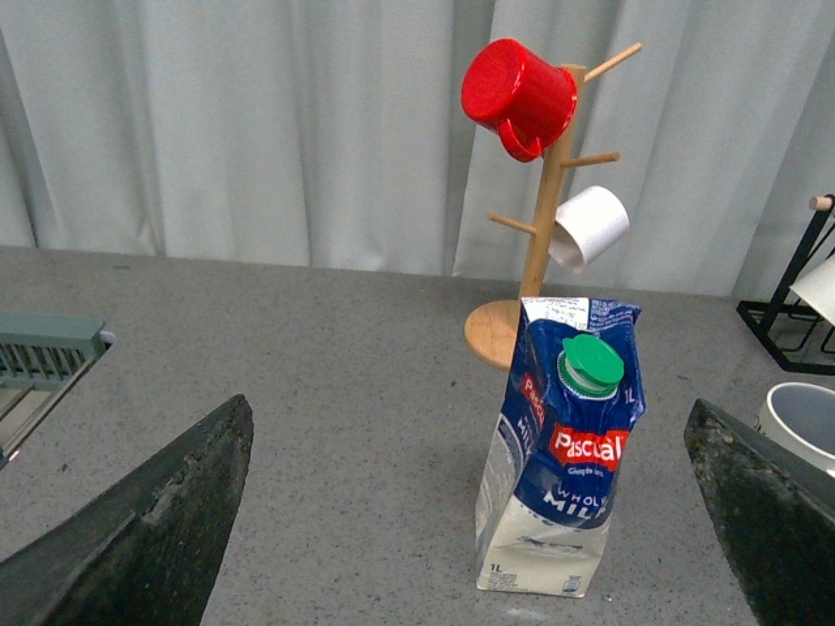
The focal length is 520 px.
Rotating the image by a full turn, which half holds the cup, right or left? right
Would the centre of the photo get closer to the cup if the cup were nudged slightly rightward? no
